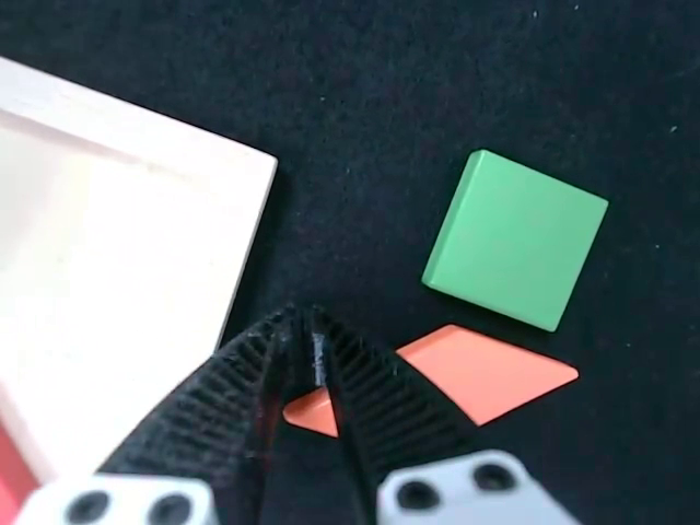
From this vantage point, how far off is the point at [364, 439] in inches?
~3.5 inches
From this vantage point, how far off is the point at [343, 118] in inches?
~4.9 inches
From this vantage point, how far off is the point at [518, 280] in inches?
~4.9 inches
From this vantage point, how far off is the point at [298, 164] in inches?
~4.9 inches
